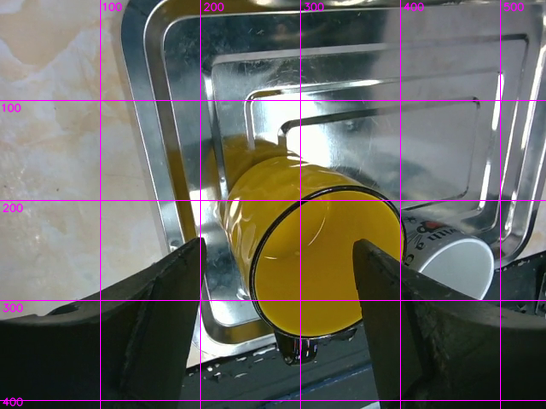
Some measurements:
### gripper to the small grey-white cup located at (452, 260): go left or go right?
right

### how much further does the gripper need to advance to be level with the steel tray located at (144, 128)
7.2 centimetres

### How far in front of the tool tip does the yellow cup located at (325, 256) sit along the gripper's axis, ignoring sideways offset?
3.9 centimetres

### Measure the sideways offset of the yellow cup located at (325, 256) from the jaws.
right 3.1 centimetres

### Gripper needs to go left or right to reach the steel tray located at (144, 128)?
left

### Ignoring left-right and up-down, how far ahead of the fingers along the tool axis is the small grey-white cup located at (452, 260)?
2.4 centimetres

